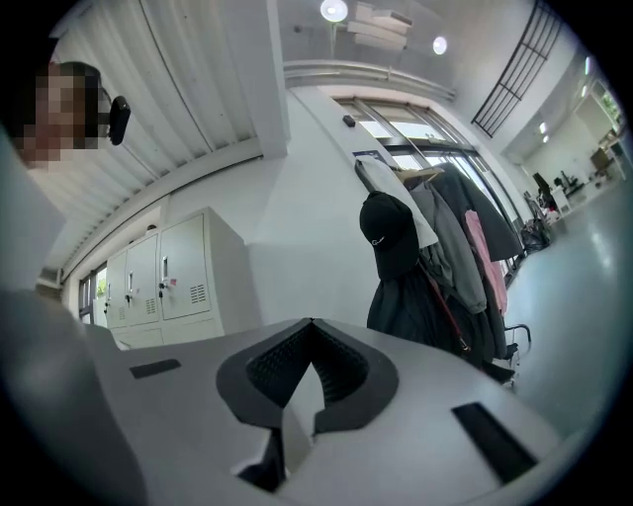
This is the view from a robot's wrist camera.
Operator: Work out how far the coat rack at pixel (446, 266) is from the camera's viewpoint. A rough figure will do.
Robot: 462 millimeters.
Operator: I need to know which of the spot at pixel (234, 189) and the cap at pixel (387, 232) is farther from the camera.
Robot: The spot at pixel (234, 189).
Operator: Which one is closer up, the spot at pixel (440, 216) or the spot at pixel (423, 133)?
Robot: The spot at pixel (440, 216).
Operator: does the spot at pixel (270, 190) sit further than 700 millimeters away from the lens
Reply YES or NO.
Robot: YES.
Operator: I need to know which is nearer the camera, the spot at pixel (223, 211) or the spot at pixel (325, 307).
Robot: The spot at pixel (325, 307).
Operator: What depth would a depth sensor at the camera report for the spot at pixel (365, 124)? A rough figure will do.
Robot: 2101 millimeters.
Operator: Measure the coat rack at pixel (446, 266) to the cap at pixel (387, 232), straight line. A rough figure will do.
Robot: 345 millimeters.
